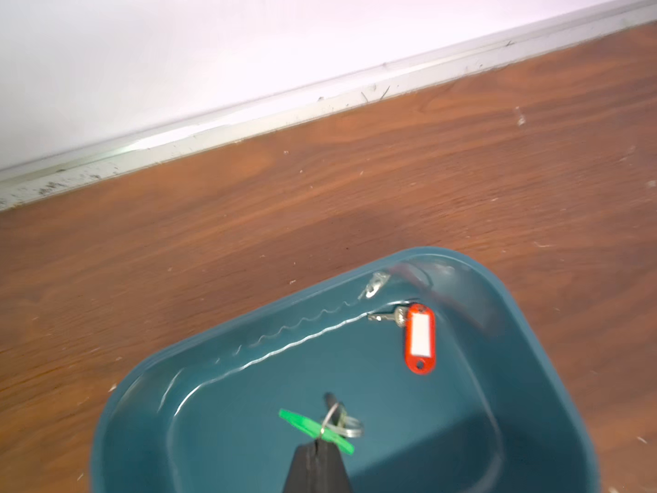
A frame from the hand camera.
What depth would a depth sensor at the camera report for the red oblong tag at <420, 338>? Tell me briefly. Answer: Roughly 22.9 cm.
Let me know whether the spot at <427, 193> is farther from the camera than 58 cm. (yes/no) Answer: No.
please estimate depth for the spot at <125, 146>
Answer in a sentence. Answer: Its depth is about 28.8 cm.
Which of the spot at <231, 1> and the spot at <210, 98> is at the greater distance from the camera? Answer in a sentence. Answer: The spot at <210, 98>, it's more distant.
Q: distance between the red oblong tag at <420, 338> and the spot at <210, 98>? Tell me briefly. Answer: ~26.6 cm
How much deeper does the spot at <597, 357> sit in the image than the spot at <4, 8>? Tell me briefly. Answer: 6.5 cm.
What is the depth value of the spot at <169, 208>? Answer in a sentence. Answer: I'd say 26.9 cm.
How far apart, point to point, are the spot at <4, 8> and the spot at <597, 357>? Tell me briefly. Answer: Roughly 45.7 cm.
